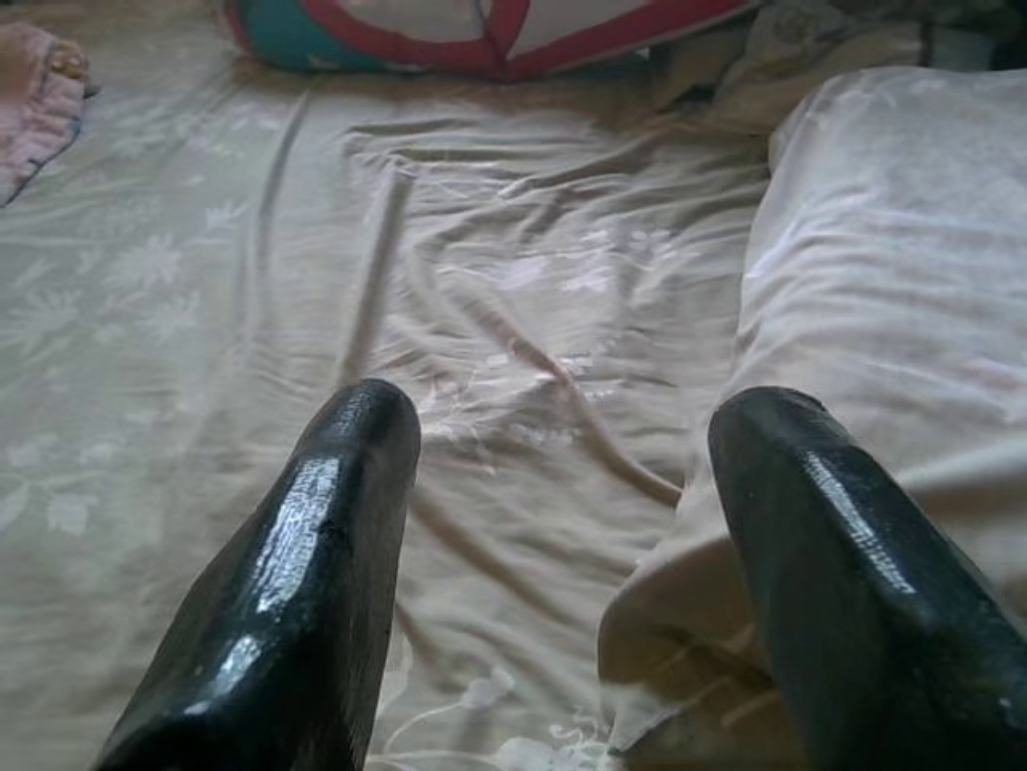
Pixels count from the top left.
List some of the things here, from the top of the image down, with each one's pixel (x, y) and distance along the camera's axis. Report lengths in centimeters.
- pink ruffled cloth: [44, 77]; 91.1 cm
- white pillow: [884, 273]; 40.1 cm

